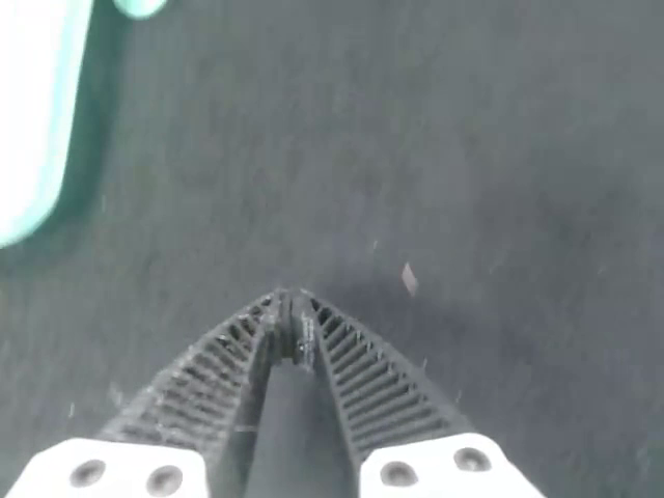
Tell me the distance from the camera to the pouch at (36, 114).
Options: 9 cm | 15 cm
Answer: 15 cm
Which is farther out, the surface at (209, 444) or the bare black table at (467, 135)?
Options: the bare black table at (467, 135) | the surface at (209, 444)
Answer: the bare black table at (467, 135)
Report the point-to-point distance between the bare black table at (467, 135) and the pouch at (36, 114).
Options: 15 cm | 9 cm
Answer: 15 cm
In this picture, how far from the camera is the surface at (438, 356)?
Options: 4 cm | 8 cm | 16 cm | 2 cm
Answer: 16 cm
What is the depth value of the surface at (493, 83)?
Options: 41 cm | 19 cm
Answer: 19 cm
Would the surface at (377, 269) be more than 40 cm from the camera in this shot?
Options: No | Yes
Answer: No
